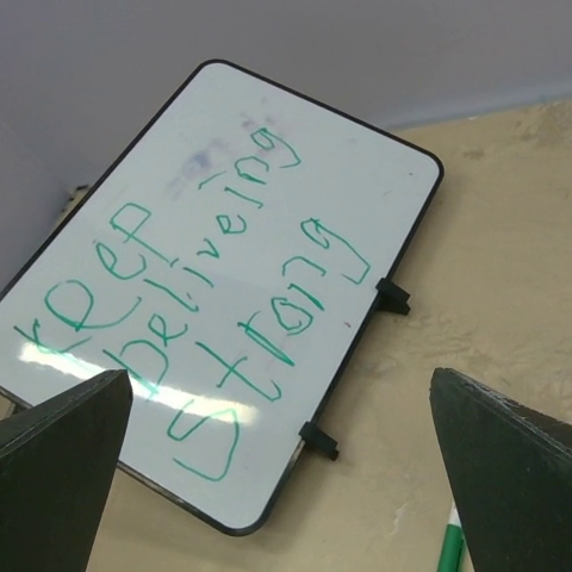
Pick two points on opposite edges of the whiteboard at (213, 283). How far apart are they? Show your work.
Real span ≈ 29.1 cm
Edge pixels: (74, 211), (348, 353)
Span in pixels = √((348 − 74)² + (353 − 211)²) = 309 px
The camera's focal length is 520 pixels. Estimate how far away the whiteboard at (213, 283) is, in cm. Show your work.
Distance = focal length × real span / span in pixels = 520 × 29.1 / 309 = 49.0 cm
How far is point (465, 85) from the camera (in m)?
0.63
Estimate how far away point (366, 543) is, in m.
0.38
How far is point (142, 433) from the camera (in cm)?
41.5
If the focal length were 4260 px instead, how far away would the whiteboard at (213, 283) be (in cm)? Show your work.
Distance = focal length × real span / span in pixels = 4260 × 29.1 / 309 = 401.2 cm
